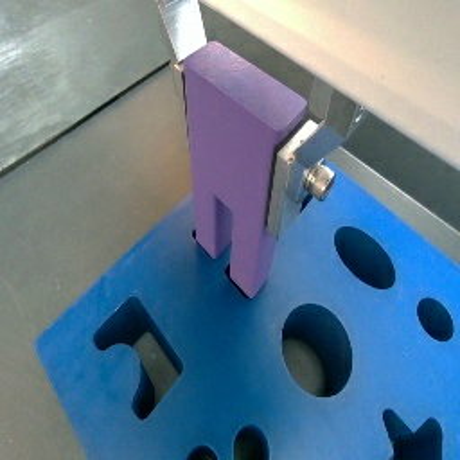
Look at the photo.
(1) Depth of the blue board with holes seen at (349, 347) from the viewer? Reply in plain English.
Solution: The blue board with holes seen at (349, 347) is at a depth of 17.2cm.
